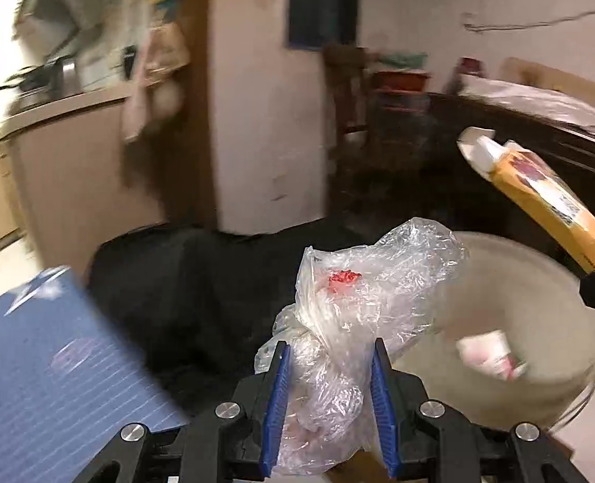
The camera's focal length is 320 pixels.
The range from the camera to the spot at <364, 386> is 11.0 centimetres.
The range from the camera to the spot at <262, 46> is 97.0 centimetres.
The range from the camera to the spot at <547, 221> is 12.1 centimetres.
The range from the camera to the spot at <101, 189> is 94.3 centimetres.
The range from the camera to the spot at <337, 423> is 10.6 centimetres.
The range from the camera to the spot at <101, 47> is 115.4 centimetres.
